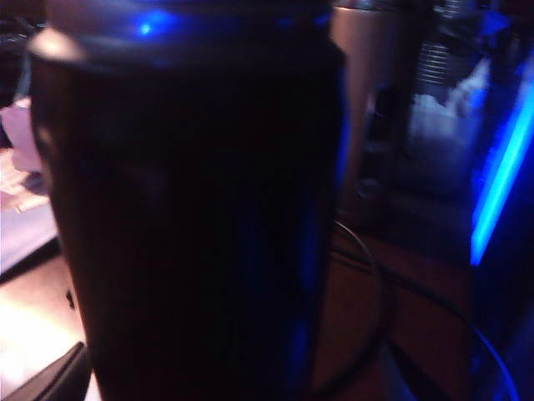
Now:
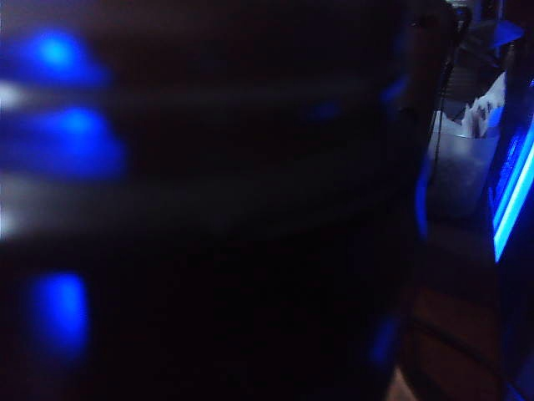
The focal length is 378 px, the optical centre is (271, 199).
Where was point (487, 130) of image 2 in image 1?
[470, 111]
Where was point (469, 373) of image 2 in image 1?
[439, 317]
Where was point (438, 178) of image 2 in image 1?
[424, 156]
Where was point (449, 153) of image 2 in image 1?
[435, 133]
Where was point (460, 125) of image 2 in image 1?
[445, 107]
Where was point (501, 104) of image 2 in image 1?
[486, 87]
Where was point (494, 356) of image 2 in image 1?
[463, 304]
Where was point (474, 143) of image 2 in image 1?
[458, 123]
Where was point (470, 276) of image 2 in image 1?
[448, 241]
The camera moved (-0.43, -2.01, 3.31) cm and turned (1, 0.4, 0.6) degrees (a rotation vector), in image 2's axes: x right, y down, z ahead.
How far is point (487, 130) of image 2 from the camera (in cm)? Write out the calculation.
Match in image 1: (470, 111)
Lens distortion: small
With the camera's turn undone = (470, 111) rotated by (-1, -0.4, -0.6) degrees = (465, 116)
Shift in x = 465 − 487 = -22 px
Pixels from centre = 465 − 271 = 194 px
Depth = (focal length × move right − pixels from centre × move ahead) / shift = (378 × (-0.43) − 194 × 3.31) / (-22) = (-162.54 − 642.14) / (-22) = -804.68 / (-22) = 36.6 cm
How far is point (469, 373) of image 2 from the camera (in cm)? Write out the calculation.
Match in image 1: (439, 317)
Lens distortion: small
With the camera's turn undone = (439, 317) rotated by (-1, -0.4, -0.6) degrees = (438, 322)
Shift in y = 322 − 373 = -51 px
Pixels from centre = 322 − 199 = 123 px
Depth = (focal length × move down − pixels from centre × move ahead) / shift = (378 × (-2.01) − 123 × 3.31) / (-51) = (-759.78 − 407.13) / (-51) = -1166.91 / (-51) = 22.9 cm
